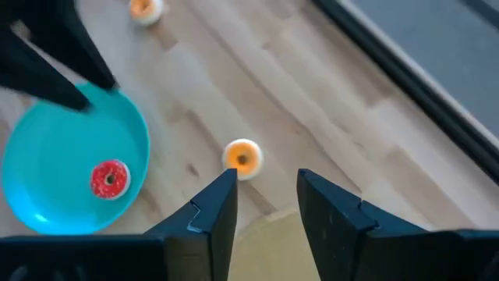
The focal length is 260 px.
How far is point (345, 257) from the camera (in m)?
0.068
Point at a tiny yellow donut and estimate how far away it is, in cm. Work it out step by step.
Position in the image: (243, 154)
Endpoints: (227, 144), (259, 171)
Apparent size = √((259 − 227)² + (171 − 144)²) = 42 px
Real size ≈ 5.2 cm
Depth = focal length × real size ÷ apparent size = 260 × 5.2 ÷ 42 = 32.2 cm
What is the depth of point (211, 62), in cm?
35.8
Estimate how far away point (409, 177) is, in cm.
30.6
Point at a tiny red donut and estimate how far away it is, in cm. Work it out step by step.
Position in the image: (110, 179)
Endpoints: (90, 179), (129, 179)
Apparent size = 129 − 90 = 39 px
Real size ≈ 5.0 cm
Depth = focal length × real size ÷ apparent size = 260 × 5.0 ÷ 39 = 33.3 cm
